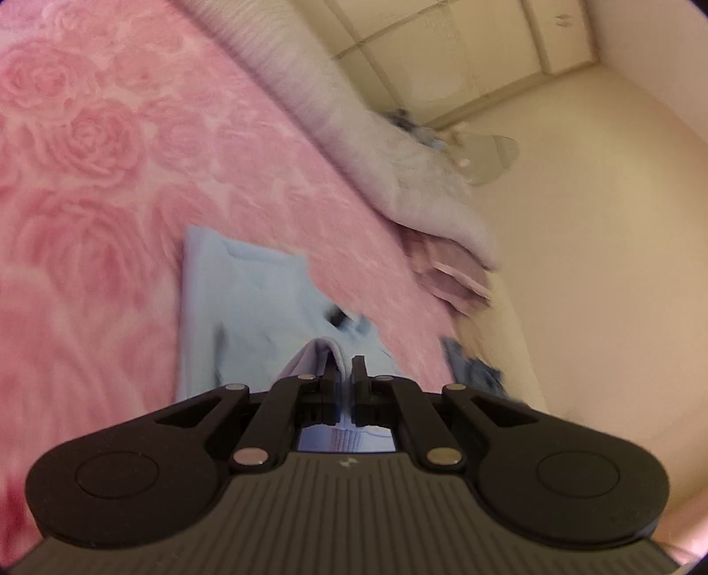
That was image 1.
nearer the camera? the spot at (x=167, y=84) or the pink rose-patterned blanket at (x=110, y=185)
pink rose-patterned blanket at (x=110, y=185)

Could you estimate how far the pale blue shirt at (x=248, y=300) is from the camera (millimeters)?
294

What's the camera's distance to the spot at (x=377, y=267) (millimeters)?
770

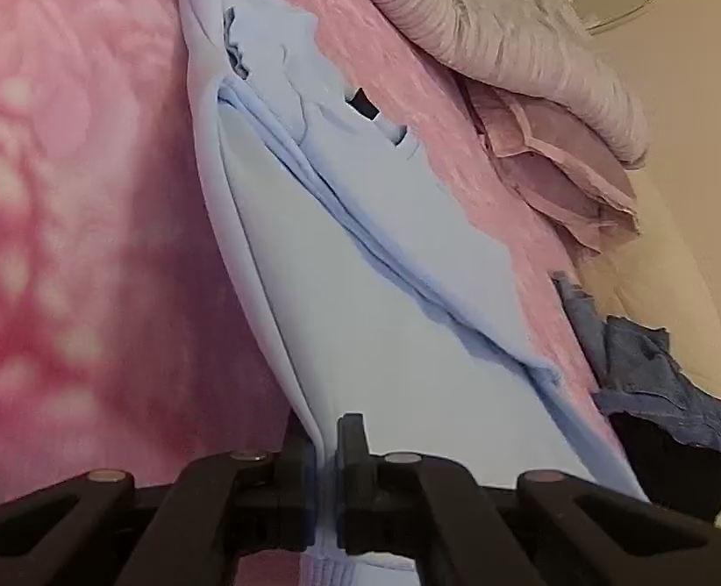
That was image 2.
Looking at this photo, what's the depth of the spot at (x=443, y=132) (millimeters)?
920

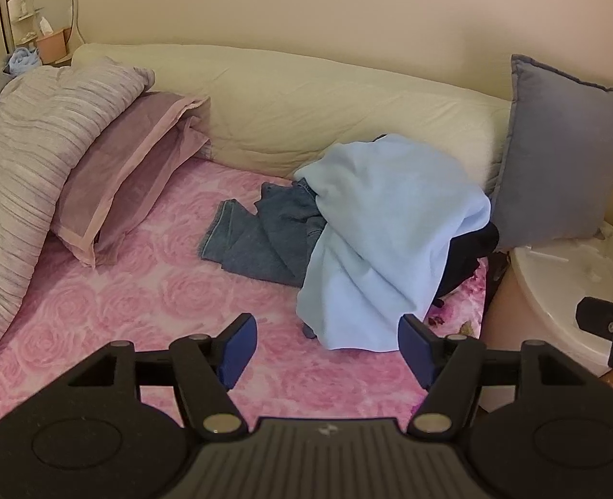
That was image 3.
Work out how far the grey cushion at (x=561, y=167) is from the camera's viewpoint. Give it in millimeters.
586

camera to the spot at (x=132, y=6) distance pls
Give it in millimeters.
901

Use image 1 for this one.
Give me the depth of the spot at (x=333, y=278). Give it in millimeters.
543

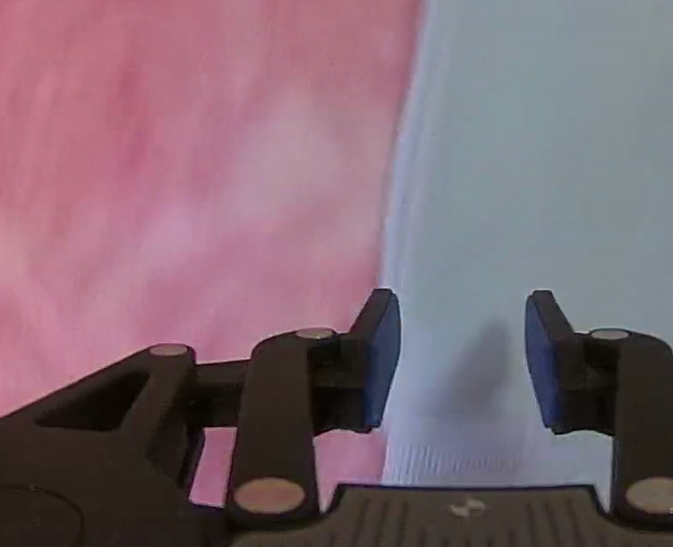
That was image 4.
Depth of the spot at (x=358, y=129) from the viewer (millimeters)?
200

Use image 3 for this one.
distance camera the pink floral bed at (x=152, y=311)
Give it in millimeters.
614

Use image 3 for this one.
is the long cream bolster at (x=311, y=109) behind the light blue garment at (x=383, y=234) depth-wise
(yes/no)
yes

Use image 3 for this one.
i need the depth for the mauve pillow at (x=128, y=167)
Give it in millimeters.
680

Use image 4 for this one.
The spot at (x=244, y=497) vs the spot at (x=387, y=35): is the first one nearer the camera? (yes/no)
yes

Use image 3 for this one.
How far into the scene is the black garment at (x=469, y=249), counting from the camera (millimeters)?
600

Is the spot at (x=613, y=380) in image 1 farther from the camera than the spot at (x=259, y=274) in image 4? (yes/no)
yes

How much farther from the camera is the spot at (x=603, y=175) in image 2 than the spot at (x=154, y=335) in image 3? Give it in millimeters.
694

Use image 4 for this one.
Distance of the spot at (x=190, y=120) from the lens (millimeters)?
194

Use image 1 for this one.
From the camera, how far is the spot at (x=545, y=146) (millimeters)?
1687

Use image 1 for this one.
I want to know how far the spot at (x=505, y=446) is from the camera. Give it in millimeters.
60

